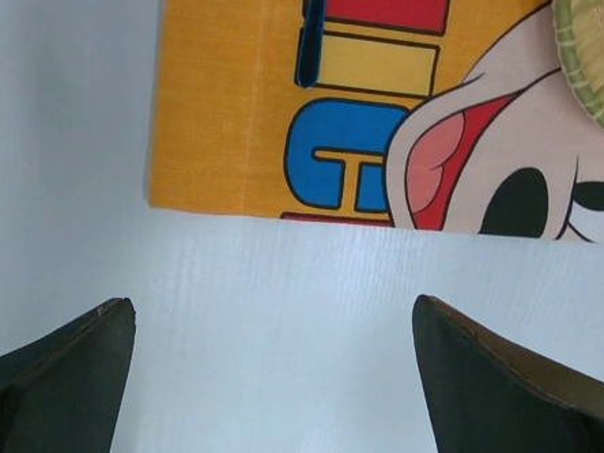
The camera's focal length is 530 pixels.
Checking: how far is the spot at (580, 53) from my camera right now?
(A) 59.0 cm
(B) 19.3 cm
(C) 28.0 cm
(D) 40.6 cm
(C)
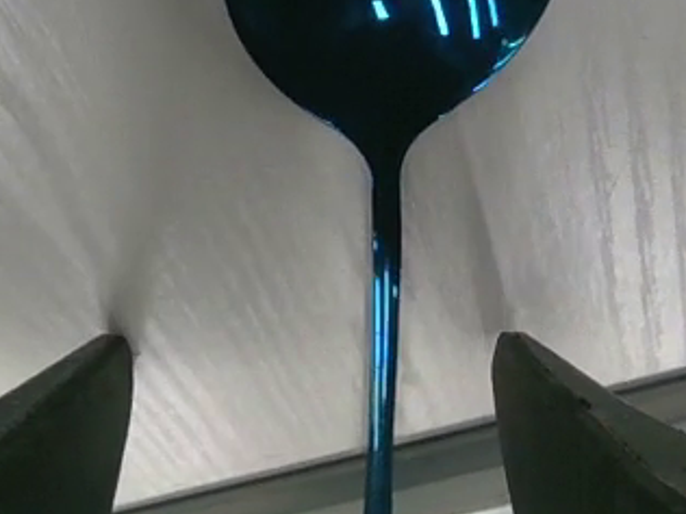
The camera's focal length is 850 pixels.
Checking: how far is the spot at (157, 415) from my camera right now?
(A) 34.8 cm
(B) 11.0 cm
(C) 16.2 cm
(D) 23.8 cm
(C)
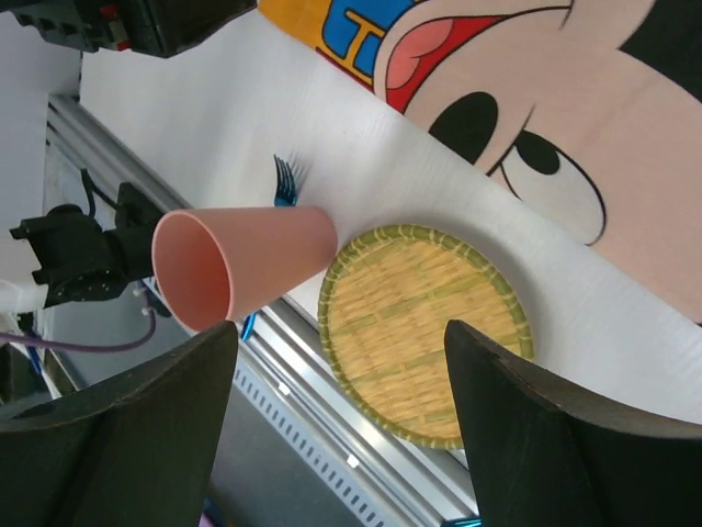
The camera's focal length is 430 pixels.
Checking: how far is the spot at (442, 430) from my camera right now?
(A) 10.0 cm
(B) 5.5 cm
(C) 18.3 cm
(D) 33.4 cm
(D)
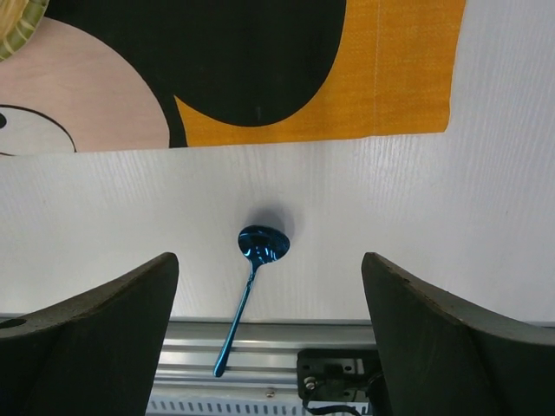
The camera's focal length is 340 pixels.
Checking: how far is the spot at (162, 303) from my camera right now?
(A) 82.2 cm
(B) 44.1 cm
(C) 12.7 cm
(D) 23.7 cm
(C)
